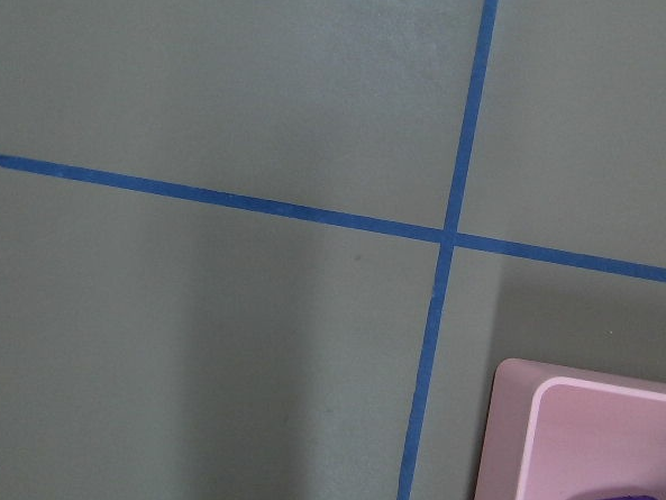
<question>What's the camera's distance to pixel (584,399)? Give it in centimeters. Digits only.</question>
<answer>37.0</answer>
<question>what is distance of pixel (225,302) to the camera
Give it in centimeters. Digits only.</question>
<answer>38.4</answer>
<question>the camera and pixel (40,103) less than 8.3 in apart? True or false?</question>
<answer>False.</answer>
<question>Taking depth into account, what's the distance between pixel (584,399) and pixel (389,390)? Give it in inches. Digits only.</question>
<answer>5.5</answer>
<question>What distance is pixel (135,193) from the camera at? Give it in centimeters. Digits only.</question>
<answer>38.7</answer>
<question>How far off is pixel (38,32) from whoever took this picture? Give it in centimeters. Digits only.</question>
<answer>39.0</answer>
